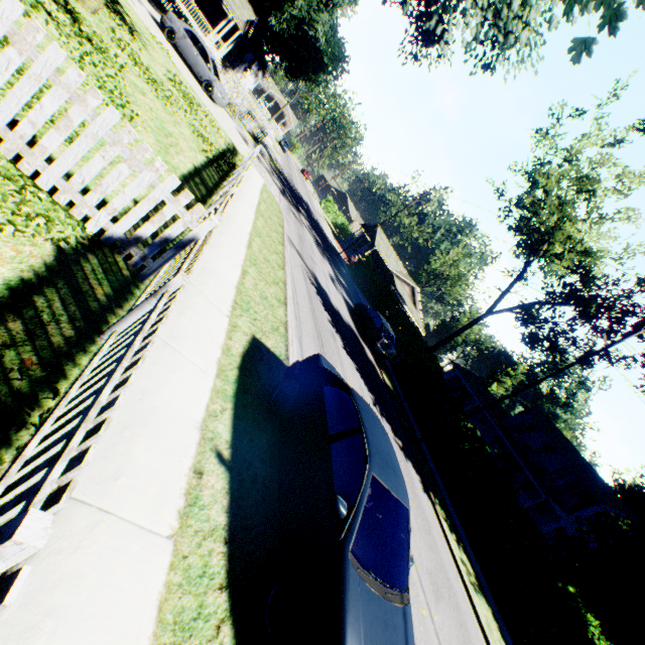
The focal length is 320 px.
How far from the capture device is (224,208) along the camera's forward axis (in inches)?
250

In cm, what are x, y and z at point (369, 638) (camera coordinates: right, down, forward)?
(46, 310, 316)

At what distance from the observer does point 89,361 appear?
343 cm

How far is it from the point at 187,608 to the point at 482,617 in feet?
35.9

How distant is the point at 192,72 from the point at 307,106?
56.7 m

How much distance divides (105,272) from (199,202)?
16.9ft

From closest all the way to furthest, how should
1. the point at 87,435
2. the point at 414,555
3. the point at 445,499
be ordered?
1. the point at 87,435
2. the point at 414,555
3. the point at 445,499

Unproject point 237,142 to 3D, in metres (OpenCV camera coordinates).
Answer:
(-5.29, -11.18, 20.05)

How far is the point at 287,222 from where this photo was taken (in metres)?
19.7

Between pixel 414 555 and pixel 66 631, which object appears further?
pixel 414 555

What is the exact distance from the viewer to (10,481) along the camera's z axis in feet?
7.23

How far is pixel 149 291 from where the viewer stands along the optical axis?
444 cm

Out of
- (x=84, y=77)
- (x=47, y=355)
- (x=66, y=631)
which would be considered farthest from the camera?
(x=84, y=77)

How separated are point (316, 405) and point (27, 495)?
3749 millimetres

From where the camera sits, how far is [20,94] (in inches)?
141

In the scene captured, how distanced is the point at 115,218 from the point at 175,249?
144 cm

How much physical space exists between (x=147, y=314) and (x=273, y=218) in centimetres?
1368

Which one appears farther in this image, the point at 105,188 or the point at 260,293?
the point at 260,293

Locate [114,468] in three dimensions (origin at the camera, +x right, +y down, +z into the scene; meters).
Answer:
(-1.91, 1.33, 2.95)

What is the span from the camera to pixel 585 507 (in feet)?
89.9

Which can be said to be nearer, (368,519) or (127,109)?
(368,519)

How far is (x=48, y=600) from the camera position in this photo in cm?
213

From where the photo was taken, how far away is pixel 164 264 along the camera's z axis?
480cm
